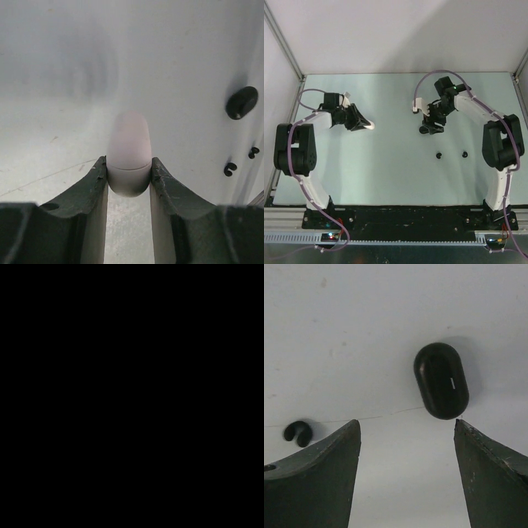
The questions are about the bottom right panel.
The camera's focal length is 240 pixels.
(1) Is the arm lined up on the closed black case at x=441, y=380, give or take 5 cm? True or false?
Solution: true
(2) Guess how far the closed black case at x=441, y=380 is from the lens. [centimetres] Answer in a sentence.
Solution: The closed black case at x=441, y=380 appears at a camera distance of 19.1 cm.
